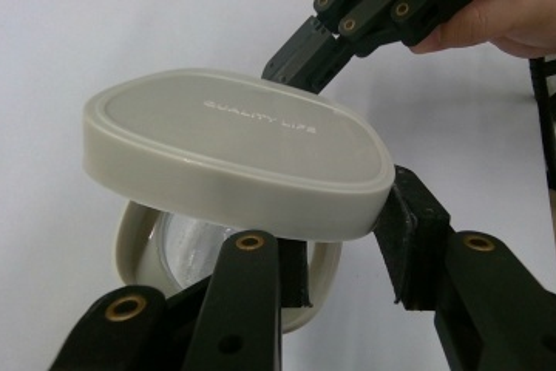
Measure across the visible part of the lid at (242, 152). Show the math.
Actual span ≈ 7.6 cm
Edge pixels: (85, 117), (389, 185)
Span in the image = √((389 − 85)² + (185 − 117)²) = 312 px
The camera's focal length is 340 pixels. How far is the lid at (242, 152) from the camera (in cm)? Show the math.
Depth = focal length × actual span / span in the image = 340 × 7.6 / 312 = 8.3 cm
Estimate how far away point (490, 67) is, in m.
0.325
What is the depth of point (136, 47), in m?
0.259
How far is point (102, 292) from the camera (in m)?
0.189
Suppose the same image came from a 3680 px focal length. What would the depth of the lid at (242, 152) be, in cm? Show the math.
Depth = focal length × actual span / span in the image = 3680 × 7.6 / 312 = 89.6 cm
